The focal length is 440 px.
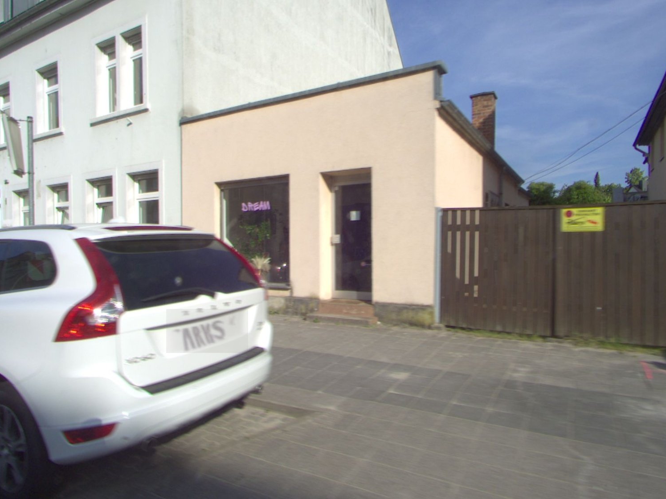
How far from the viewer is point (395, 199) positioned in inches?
275

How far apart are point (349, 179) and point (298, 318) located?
2531 millimetres

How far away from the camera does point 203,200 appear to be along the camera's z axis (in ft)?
29.8

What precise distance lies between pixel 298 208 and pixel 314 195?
426 millimetres

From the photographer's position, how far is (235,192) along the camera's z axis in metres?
10.8

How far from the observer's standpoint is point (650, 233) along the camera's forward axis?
215 inches

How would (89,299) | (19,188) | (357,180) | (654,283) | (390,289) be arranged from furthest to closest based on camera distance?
1. (19,188)
2. (357,180)
3. (390,289)
4. (654,283)
5. (89,299)

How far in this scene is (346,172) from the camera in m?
7.48

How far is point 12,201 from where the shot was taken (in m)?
13.2

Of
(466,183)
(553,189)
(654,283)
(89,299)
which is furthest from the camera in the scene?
(553,189)

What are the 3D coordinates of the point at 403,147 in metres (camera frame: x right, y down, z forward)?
(1.10, -1.53, 6.89)

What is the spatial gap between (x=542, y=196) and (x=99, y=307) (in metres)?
31.0

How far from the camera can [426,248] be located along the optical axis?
22.2ft

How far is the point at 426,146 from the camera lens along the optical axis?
674 cm

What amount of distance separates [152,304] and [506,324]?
562cm

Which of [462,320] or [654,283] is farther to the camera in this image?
[462,320]

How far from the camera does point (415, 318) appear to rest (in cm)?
679

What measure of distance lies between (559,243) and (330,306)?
3561mm

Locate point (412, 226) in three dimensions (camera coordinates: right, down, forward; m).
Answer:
(1.23, -0.34, 6.84)

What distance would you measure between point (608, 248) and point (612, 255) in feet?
0.31

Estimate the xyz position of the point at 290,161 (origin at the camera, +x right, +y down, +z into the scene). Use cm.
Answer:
(-78, -153, 792)

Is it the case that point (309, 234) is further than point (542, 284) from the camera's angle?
Yes

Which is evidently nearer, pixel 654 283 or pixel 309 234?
pixel 654 283
